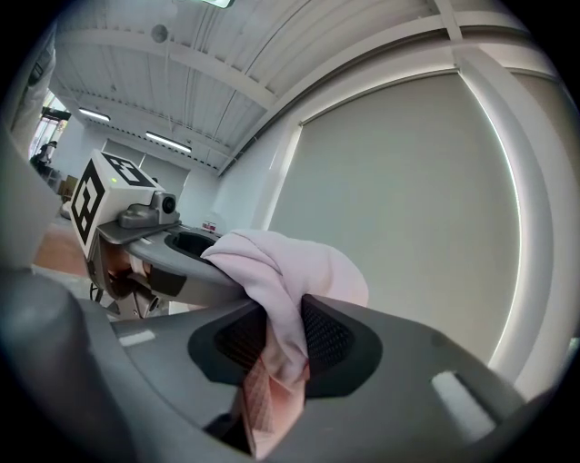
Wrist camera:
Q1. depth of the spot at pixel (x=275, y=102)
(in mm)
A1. It's roughly 1304 millimeters from the lens.

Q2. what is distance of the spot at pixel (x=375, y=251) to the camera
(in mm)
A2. 539 millimeters, roughly.

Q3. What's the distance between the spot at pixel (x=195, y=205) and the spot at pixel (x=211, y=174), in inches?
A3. roughly 46.3 inches

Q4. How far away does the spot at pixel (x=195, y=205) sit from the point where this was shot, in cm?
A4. It's about 396.2 centimeters away.

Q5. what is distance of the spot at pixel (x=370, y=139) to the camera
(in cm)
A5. 67.5 centimeters from the camera.

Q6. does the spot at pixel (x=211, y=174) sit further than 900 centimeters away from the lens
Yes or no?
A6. no

